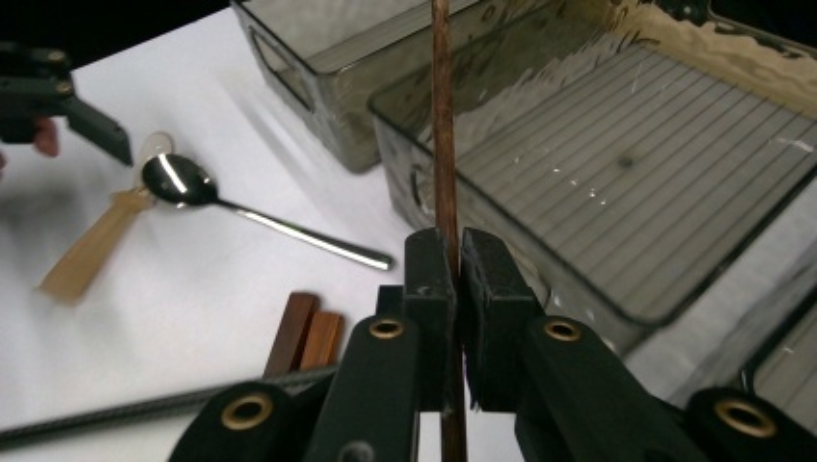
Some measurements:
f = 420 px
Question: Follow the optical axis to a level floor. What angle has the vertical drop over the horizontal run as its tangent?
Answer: 54 deg

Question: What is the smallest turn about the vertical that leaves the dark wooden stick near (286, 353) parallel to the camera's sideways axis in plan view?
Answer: 81 deg

